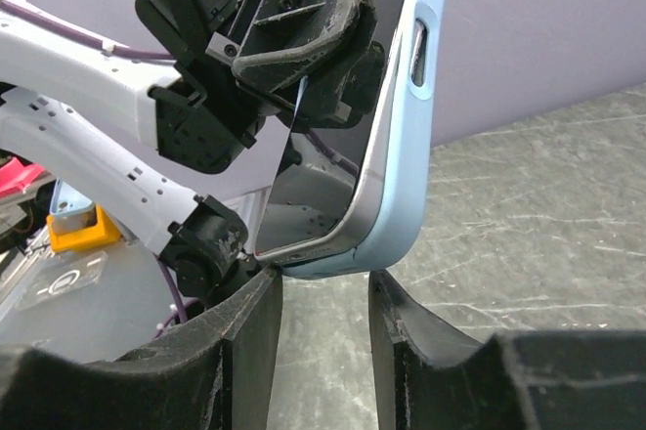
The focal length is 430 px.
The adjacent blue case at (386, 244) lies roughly 52 millimetres from the fingertips.
